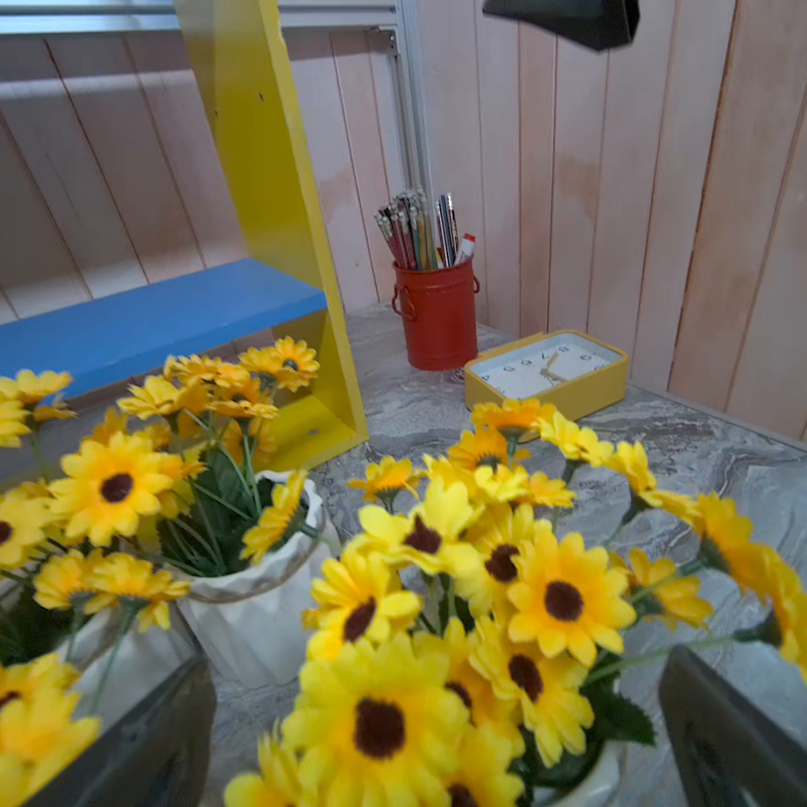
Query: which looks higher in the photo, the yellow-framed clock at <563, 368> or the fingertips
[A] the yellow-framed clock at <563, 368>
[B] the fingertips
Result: A
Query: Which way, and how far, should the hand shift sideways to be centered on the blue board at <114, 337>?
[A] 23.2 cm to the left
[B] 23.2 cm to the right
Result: A
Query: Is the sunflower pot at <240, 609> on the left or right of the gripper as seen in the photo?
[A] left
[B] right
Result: A
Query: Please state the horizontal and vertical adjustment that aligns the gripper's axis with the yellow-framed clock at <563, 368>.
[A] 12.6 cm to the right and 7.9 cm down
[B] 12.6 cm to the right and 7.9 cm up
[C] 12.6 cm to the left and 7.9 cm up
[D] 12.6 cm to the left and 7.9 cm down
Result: A
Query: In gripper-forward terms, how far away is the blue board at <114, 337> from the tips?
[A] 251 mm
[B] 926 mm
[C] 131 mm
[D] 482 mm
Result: A
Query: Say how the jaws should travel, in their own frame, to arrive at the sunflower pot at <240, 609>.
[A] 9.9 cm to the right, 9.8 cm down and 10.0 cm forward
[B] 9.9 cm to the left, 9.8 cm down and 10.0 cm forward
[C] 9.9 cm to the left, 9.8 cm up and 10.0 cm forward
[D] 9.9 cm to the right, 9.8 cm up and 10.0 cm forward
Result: B
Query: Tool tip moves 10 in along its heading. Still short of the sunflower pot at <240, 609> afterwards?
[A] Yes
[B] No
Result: B
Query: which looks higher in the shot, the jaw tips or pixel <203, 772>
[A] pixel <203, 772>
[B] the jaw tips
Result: B
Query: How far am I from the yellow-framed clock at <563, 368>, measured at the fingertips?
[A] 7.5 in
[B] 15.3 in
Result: B
